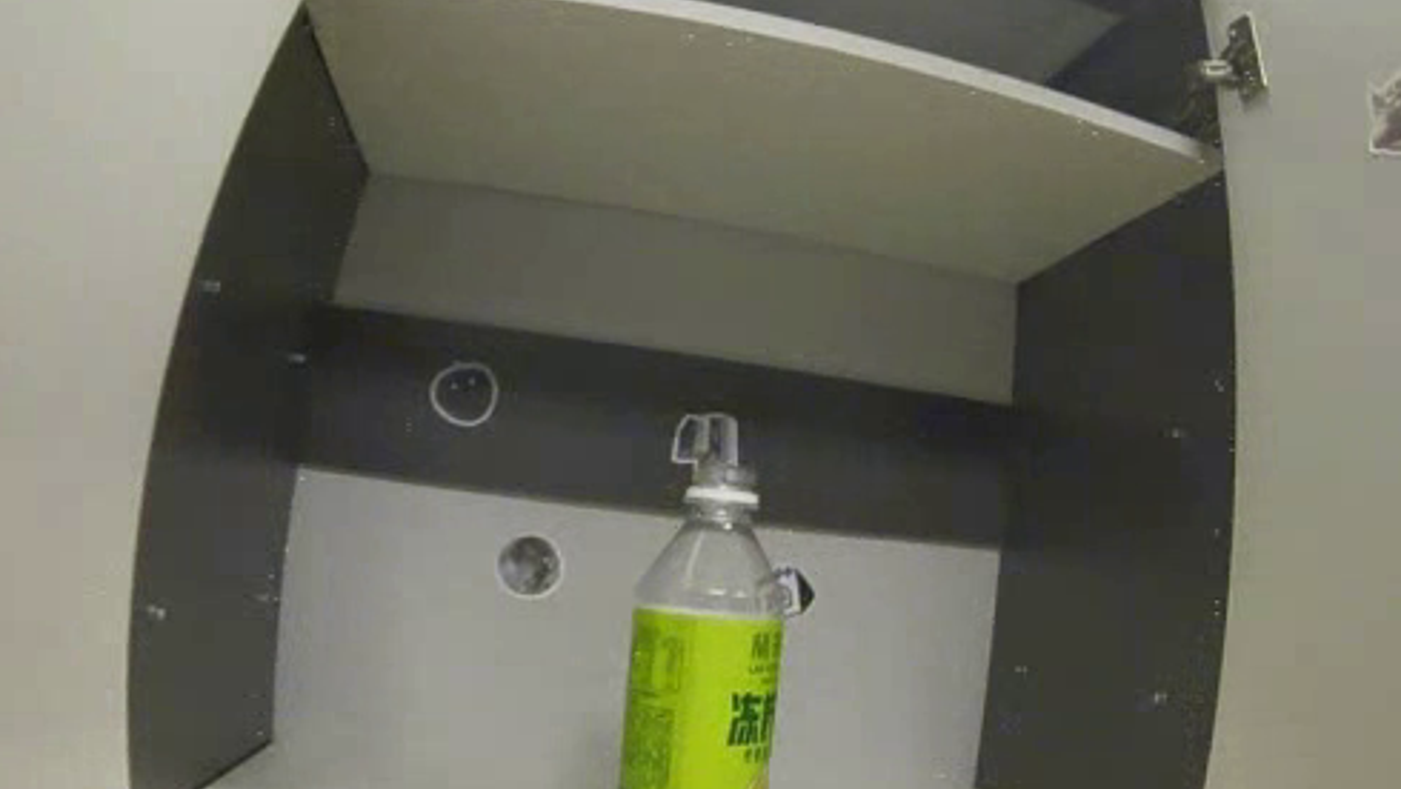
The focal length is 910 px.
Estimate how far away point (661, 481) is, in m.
0.580
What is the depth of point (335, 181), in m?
0.470
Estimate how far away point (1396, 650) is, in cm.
29.5
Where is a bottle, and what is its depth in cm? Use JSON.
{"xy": [719, 598], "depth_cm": 34.2}
